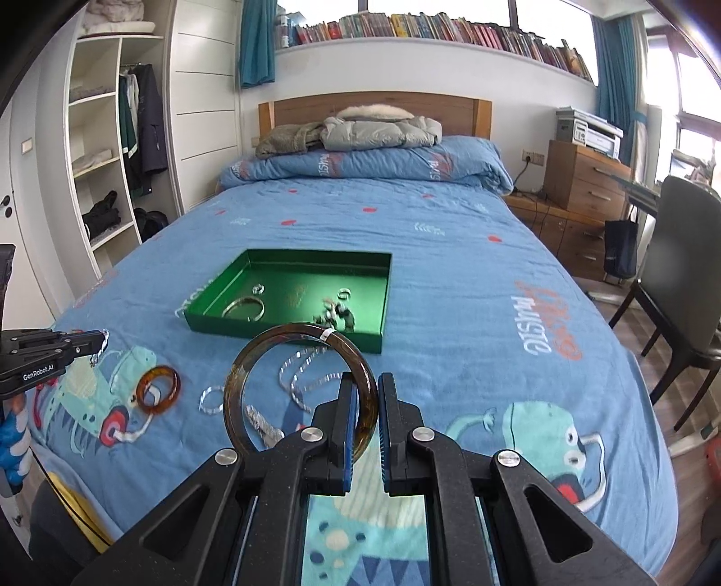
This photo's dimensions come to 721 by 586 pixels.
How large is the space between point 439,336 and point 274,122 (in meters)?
1.951

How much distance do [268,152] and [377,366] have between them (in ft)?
4.579

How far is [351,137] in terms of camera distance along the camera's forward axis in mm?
1176

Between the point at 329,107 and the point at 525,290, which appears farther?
the point at 329,107

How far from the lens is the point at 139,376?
0.298 m

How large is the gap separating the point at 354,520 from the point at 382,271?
408mm

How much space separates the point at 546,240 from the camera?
1.401m

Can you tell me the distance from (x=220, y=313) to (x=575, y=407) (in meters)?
0.530

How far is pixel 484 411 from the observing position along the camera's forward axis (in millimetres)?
269

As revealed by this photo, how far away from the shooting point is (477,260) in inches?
22.11

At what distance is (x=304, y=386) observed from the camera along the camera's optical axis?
0.302 metres

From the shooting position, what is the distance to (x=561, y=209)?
4.211 ft

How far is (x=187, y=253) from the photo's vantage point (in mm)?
615

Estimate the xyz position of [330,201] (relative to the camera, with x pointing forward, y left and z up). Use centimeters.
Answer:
(92.2, 12.7, 37.4)

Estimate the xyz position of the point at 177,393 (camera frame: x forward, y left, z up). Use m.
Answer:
(0.286, 0.245, -0.110)

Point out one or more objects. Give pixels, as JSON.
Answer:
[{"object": "thin dark amber bangle", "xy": [289, 347]}, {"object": "thick amber bangle", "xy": [157, 390]}, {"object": "chair", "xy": [685, 253]}]

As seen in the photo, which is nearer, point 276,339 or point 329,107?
point 276,339

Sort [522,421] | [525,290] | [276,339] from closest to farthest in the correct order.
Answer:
[276,339] → [522,421] → [525,290]
